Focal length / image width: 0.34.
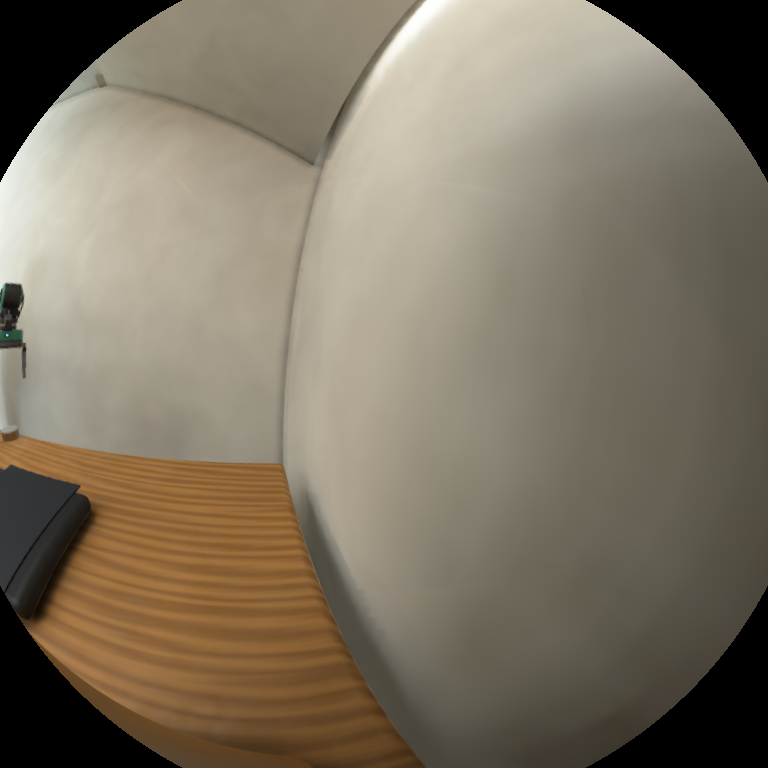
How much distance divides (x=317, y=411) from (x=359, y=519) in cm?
25.0

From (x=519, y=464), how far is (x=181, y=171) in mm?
1509

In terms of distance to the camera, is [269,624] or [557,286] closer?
[557,286]

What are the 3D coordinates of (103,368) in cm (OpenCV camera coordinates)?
(-122.8, -6.8, 66.6)

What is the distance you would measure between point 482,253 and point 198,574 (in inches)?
17.08

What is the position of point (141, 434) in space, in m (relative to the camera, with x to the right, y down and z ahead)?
(-1.083, 0.226, 0.796)

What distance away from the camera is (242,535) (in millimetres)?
305

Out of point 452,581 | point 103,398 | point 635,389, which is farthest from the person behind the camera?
point 103,398

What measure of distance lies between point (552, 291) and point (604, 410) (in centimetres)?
5.8

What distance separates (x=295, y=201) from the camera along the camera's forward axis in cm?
93.4

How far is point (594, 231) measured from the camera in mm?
73

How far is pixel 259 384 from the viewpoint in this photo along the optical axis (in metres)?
1.029

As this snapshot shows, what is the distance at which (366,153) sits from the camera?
0.357m

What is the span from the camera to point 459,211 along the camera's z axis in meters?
0.153

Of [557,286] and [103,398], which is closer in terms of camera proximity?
[557,286]

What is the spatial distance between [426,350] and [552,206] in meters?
0.127

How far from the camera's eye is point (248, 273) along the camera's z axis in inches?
36.30

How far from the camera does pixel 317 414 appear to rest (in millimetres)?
484

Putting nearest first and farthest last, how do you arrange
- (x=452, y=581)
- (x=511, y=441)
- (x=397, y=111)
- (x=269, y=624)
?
(x=511, y=441) → (x=452, y=581) → (x=269, y=624) → (x=397, y=111)

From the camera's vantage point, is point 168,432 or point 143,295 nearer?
point 143,295

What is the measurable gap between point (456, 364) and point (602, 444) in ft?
0.323

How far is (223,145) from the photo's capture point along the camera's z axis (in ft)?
2.277

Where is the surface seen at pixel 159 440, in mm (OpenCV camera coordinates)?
(-999, 252, 843)
